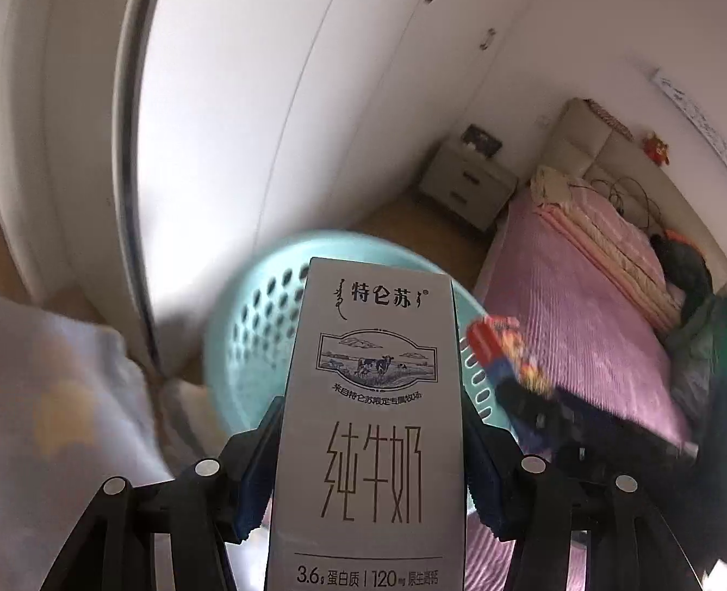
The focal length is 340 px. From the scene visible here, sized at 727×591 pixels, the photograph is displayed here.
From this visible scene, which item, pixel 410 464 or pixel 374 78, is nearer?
pixel 410 464

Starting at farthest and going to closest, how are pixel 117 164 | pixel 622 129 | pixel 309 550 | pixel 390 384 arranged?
pixel 622 129 > pixel 117 164 > pixel 390 384 > pixel 309 550

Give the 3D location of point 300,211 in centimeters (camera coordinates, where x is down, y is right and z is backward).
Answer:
(-23.9, -18.0, -92.5)

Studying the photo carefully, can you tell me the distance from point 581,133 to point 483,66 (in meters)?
0.639

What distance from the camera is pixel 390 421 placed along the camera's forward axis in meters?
0.093

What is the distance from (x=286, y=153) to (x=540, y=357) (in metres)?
0.693

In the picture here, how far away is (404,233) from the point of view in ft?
5.361

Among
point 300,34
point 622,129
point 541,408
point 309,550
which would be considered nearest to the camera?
point 309,550

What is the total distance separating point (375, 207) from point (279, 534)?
5.196ft

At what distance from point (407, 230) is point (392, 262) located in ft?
4.554

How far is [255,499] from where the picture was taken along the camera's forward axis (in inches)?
2.86

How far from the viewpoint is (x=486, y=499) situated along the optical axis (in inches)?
2.81

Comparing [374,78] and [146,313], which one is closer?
[146,313]

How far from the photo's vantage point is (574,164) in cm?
144.5

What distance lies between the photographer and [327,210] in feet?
3.590

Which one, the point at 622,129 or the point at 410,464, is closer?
the point at 410,464

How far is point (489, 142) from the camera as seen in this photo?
1801 mm

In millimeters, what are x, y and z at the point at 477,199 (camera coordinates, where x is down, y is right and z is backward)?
(-541, 630, -1747)

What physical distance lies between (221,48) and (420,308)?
1.433 feet

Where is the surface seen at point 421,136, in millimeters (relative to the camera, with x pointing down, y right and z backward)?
(-754, 269, -1444)

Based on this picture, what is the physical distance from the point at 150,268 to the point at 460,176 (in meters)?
1.652

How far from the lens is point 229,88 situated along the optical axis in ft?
1.276

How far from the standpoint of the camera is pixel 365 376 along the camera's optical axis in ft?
0.329
